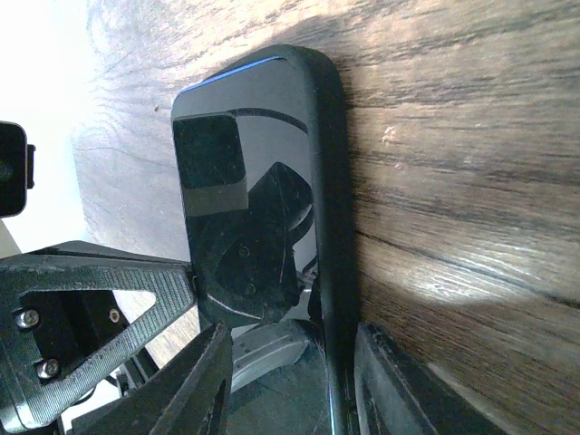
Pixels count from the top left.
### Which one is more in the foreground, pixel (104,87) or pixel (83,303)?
Pixel (83,303).

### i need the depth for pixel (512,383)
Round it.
7 centimetres.

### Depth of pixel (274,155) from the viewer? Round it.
10 centimetres.

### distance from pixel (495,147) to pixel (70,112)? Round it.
50 centimetres.

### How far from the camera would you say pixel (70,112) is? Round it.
44 centimetres.

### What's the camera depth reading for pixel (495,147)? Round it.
6 centimetres.

